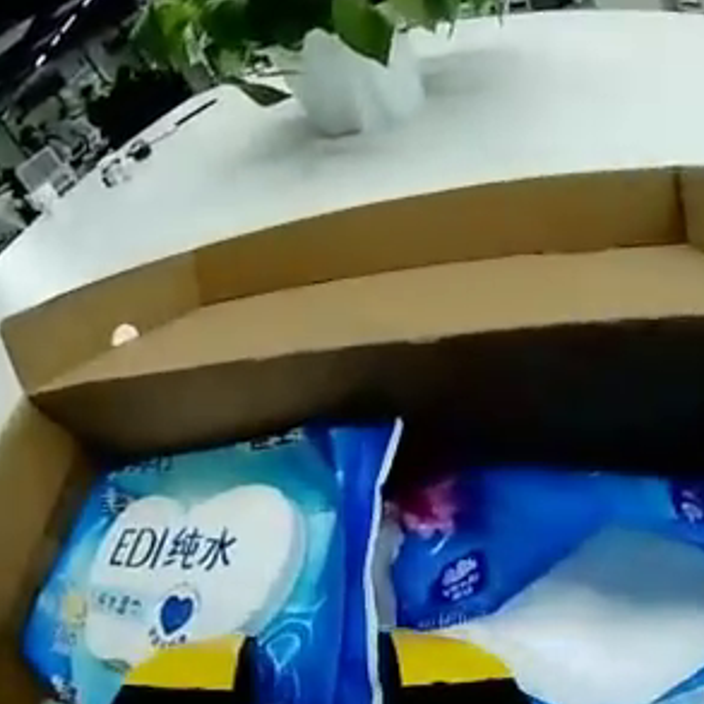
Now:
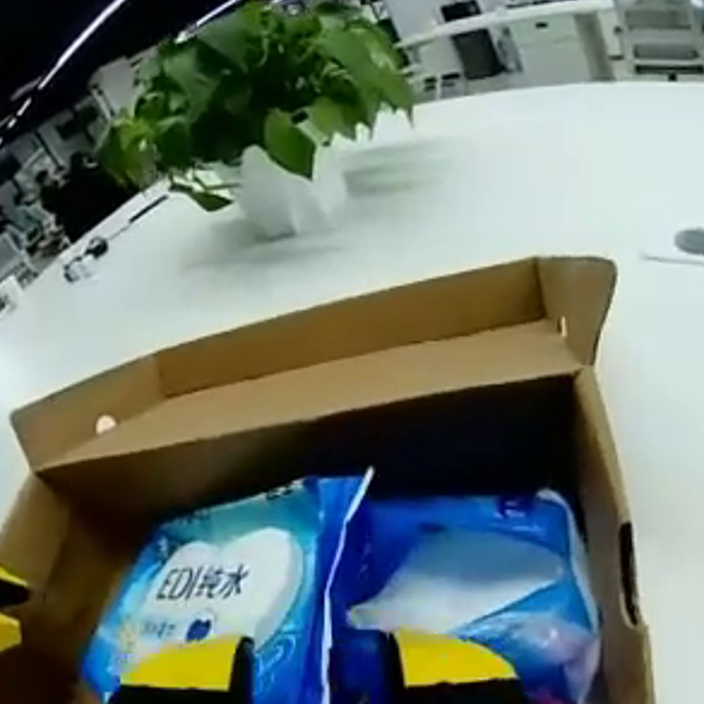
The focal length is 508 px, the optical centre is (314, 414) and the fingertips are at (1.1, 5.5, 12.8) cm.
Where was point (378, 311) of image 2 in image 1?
[478, 209]
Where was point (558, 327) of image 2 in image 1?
out of view
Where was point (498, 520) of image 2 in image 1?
[676, 519]
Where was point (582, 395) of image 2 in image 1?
out of view
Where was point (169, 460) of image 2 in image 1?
[193, 386]
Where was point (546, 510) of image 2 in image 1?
out of view
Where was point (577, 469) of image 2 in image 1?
out of view
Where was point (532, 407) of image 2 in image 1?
out of view
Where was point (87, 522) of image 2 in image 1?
[92, 460]
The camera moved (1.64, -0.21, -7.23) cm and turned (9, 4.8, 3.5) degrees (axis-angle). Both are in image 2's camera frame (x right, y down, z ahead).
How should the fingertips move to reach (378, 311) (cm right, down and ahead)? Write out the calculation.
Same point in image 1: (478, 209)
Lens distortion: too large to triangulate
Estimated depth ~ 32.5 cm
Right of the camera ~ 4.2 cm
Down from the camera ~ -6.8 cm
Offset = (right, down, depth) - fingertips = (4.2, -6.8, 32.5) - (1.1, 5.5, 12.8) = (3.1, -12.3, 19.7) cm
Between the fingers? no
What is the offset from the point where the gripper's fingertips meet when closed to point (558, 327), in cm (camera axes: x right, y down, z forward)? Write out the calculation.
Same point in image 1: out of view, so can't triangulate
Estimated depth ~ 23.1 cm
Right of the camera ~ 12.2 cm
Down from the camera ~ -4.3 cm
Offset = (right, down, depth) - fingertips = (12.2, -4.3, 23.1) - (1.1, 5.5, 12.8) = (11.1, -9.8, 10.3) cm
Between the fingers? no
